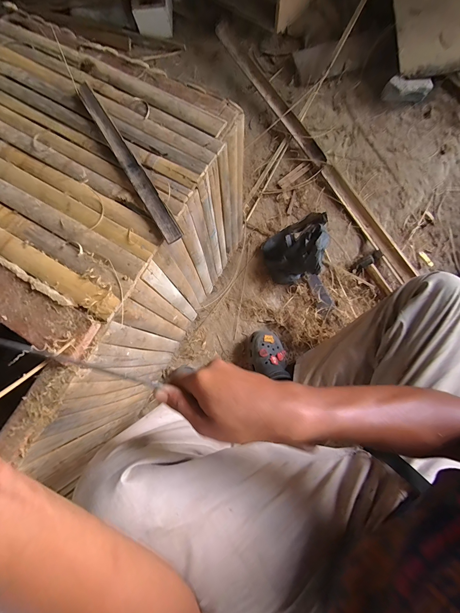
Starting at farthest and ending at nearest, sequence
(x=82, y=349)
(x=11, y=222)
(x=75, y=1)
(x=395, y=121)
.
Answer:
(x=75, y=1) > (x=395, y=121) > (x=11, y=222) > (x=82, y=349)

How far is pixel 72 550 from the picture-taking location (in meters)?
0.177

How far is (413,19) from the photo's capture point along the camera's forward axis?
0.845 metres

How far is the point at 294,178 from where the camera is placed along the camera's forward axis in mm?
873

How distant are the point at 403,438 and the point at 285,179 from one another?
2.652 ft

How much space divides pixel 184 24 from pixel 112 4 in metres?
0.286

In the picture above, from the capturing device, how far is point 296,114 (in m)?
0.932

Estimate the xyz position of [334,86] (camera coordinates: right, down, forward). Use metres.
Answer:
(0.374, -0.790, 0.973)

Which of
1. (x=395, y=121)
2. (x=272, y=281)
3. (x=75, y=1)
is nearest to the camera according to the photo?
(x=272, y=281)

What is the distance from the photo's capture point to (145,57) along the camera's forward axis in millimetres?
1024

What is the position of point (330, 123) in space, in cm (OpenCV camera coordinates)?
(33.8, -61.5, 91.3)

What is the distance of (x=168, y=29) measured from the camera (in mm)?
1003

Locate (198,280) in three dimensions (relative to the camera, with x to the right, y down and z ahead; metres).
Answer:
(-0.069, -0.058, 0.604)

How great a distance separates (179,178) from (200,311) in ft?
1.468

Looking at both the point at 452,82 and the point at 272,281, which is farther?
the point at 452,82

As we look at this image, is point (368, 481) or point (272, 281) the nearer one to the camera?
point (368, 481)

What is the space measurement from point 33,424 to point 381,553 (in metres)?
0.421

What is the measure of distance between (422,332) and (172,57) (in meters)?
1.242

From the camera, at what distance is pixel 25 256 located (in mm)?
358

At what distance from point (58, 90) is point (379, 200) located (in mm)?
845

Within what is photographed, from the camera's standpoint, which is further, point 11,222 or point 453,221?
point 453,221

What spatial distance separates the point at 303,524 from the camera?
1.179 feet

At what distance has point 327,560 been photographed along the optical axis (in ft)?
1.105
